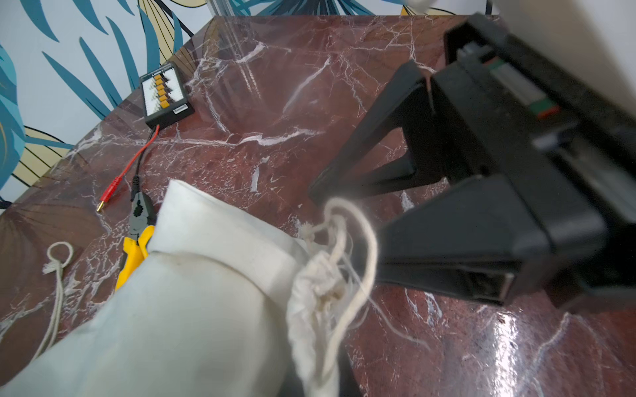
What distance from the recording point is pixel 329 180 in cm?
12.4

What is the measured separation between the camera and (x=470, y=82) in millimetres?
79

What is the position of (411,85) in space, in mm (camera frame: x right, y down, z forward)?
(40, -44, 94)

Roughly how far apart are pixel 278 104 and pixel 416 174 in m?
0.255

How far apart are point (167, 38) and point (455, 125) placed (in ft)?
2.005

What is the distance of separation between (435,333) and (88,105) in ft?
1.902

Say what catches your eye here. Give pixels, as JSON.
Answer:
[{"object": "drawstring", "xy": [369, 261]}]

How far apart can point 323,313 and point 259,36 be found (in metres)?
0.507

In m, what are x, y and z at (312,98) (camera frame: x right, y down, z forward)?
(-0.007, -0.132, 0.317)

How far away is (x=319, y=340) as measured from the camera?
6.9 cm

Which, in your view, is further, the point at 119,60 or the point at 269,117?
the point at 119,60

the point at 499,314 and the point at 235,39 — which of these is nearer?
the point at 499,314

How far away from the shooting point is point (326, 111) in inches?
11.79

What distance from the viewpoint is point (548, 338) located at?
0.150m

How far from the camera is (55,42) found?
33.6 centimetres

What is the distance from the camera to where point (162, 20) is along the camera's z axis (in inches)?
18.05

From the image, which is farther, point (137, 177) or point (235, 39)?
point (235, 39)

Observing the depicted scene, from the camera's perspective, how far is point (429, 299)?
17.4cm
